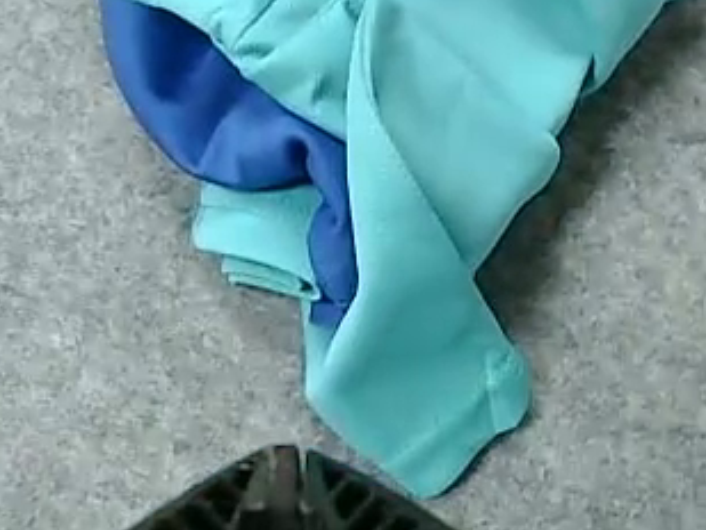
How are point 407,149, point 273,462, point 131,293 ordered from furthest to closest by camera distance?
point 131,293 > point 407,149 > point 273,462

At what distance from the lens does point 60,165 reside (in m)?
0.320

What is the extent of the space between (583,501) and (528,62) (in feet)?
0.376

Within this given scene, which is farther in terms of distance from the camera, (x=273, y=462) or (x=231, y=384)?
(x=231, y=384)

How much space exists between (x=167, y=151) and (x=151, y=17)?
0.037 m

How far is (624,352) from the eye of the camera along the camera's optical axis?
0.927 ft

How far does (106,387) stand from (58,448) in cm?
2.2

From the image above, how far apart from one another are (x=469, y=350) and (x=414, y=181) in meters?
0.052

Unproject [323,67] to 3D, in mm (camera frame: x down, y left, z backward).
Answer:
(-46, 7, -246)

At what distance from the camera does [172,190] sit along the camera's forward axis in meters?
0.313

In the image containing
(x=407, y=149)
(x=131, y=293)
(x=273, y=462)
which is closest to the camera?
(x=273, y=462)

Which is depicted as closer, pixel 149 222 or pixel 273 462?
pixel 273 462

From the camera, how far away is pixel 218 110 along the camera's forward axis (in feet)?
0.928

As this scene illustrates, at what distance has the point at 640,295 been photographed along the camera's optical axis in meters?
0.286

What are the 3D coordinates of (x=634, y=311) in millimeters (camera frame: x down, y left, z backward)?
(13, -77, -285)

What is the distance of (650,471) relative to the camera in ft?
0.896

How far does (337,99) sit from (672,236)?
0.348 feet

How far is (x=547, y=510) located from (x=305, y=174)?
0.109m

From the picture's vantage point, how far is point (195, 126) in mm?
286

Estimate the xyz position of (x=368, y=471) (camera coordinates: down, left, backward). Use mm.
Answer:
(57, -4, -283)

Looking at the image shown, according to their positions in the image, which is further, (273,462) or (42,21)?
(42,21)

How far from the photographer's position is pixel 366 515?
114mm

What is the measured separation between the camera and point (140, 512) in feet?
0.949
